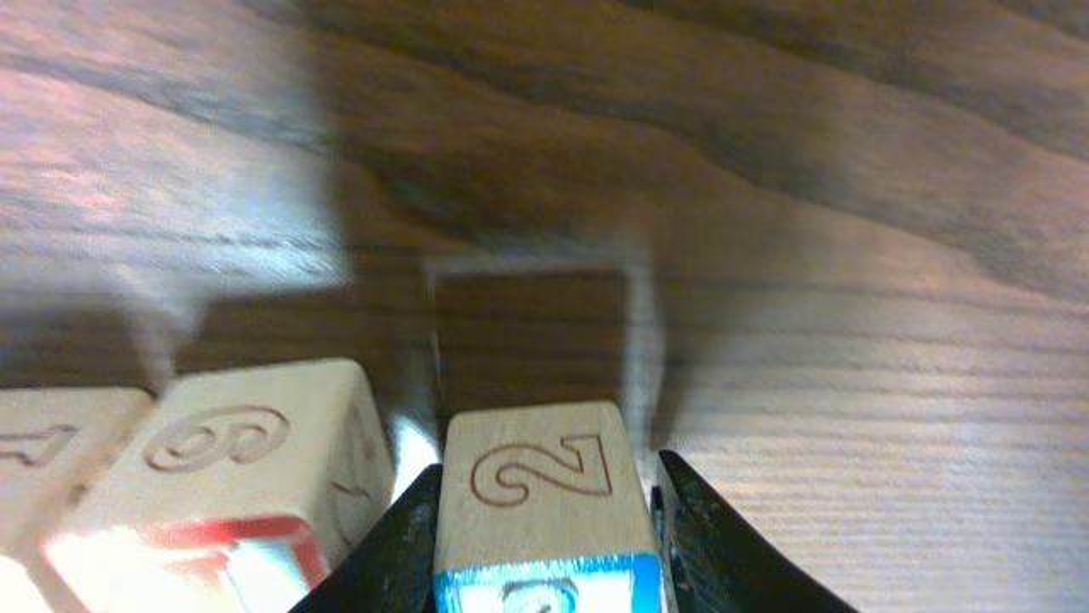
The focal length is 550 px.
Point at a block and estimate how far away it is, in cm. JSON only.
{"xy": [547, 547], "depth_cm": 7.2}
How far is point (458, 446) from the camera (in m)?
0.087
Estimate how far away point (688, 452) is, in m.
0.102
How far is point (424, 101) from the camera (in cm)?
7.0
